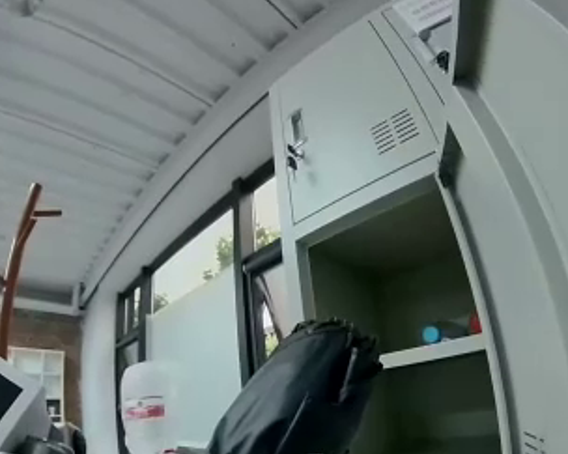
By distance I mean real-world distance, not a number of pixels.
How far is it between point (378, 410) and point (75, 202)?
2.89m

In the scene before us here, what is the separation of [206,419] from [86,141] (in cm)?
213.2

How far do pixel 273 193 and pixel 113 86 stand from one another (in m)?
1.21

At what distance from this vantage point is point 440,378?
0.56m

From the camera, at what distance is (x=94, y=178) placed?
2.21 m

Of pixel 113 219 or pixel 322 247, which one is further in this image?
pixel 113 219

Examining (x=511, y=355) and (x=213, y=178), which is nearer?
(x=511, y=355)

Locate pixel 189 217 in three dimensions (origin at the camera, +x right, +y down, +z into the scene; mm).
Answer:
(-805, -100, 2448)

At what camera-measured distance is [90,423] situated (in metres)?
2.64

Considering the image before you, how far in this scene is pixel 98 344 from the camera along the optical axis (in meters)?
2.97

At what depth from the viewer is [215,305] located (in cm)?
187.5

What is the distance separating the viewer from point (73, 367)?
3168mm

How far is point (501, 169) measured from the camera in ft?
0.60

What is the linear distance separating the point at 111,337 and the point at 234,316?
251.7 cm

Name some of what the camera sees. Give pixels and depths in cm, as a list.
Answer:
- umbrella [292, 385]: 13.6 cm

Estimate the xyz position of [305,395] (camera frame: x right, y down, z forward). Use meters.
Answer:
(0.011, 0.088, 0.130)

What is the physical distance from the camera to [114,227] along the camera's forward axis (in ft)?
9.22

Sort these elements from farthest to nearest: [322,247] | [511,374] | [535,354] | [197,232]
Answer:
[197,232], [322,247], [511,374], [535,354]
